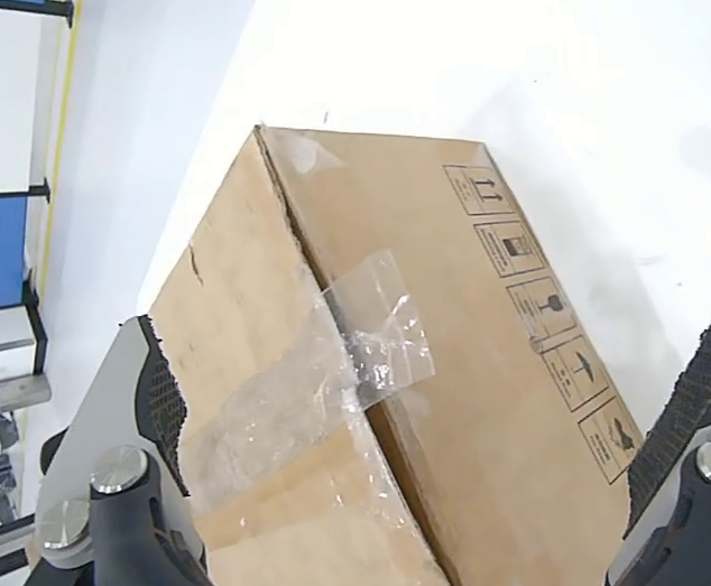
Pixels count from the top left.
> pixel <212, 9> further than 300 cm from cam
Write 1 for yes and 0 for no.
0
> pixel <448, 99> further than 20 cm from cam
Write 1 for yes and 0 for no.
1
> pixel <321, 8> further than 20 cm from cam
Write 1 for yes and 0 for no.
1
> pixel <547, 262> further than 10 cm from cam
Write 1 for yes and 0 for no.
1
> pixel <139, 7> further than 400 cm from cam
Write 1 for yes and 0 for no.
0
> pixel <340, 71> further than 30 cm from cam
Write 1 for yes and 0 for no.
1
